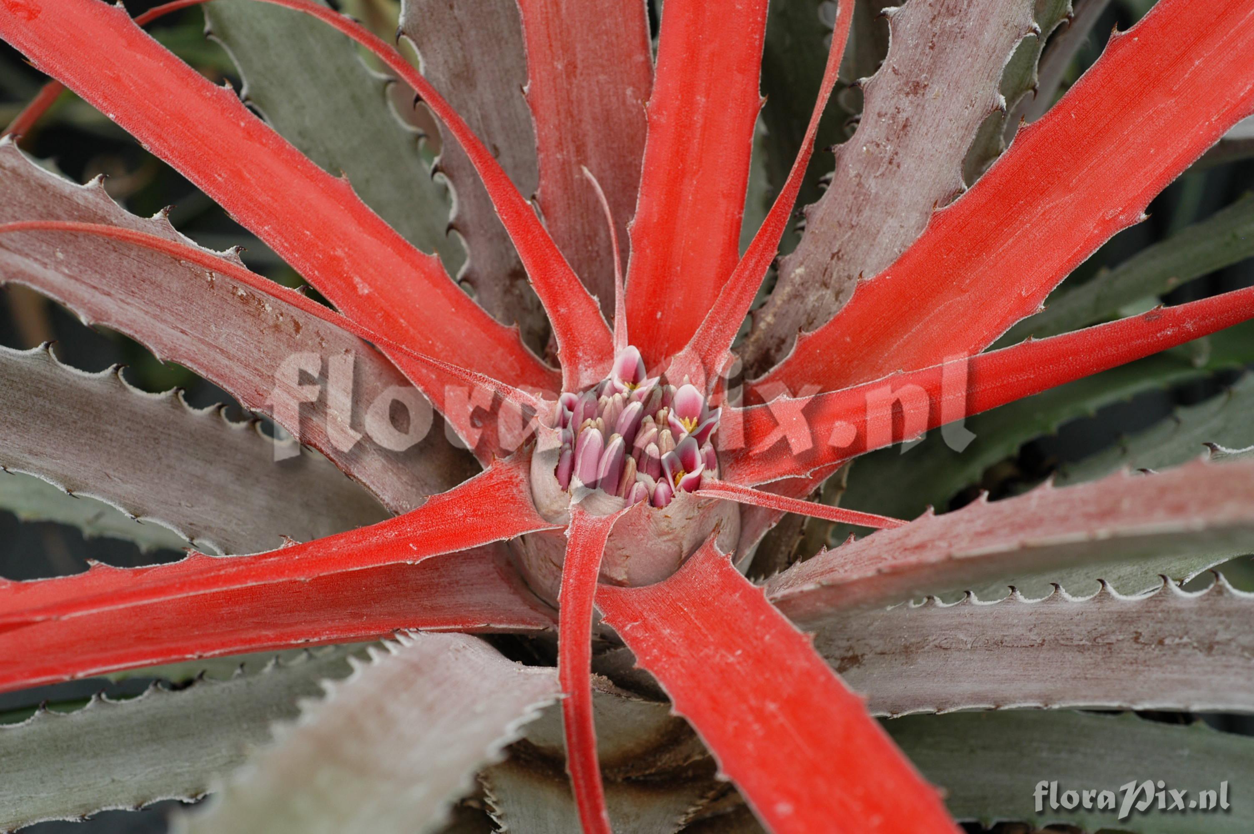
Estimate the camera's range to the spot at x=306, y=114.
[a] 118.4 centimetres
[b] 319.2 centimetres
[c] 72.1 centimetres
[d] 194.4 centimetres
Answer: c
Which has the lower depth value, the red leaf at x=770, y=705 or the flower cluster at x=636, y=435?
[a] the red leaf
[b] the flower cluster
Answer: a
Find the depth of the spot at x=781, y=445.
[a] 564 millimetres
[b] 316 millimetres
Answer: a
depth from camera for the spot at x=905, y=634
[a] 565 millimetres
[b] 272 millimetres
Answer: a
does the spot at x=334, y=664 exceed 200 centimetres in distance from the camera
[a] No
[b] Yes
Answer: a
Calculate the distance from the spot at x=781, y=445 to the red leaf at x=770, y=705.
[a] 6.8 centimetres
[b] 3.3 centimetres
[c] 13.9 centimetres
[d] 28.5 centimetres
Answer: c
